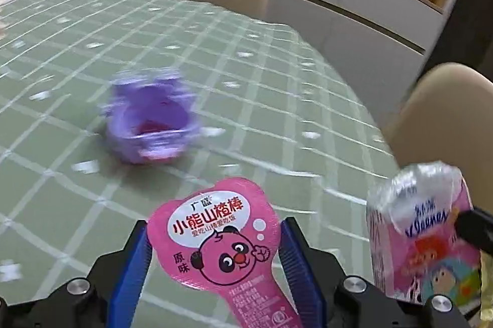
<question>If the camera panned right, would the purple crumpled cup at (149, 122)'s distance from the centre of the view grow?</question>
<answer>yes</answer>
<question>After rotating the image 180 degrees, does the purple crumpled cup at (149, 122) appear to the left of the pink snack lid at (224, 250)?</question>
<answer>no</answer>
